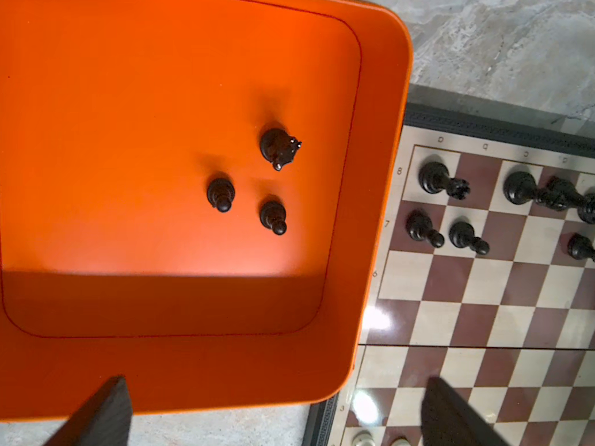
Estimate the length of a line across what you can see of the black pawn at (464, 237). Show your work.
Actual span ~ 2.3 cm
Edges: (453, 224), (480, 255)
Apparent span = sqrt((480 - 453)**2 + (255 - 224)**2) = 41 px
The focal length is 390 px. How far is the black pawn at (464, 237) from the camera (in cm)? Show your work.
Depth = focal length * actual span / apparent span = 390 * 2.3 / 41 = 21.9 cm
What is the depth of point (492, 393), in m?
0.29
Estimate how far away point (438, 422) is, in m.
0.08
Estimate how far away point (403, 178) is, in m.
0.23
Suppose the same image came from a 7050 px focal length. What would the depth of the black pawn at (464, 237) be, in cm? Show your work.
Depth = focal length * actual span / apparent span = 7050 * 2.3 / 41 = 395.5 cm
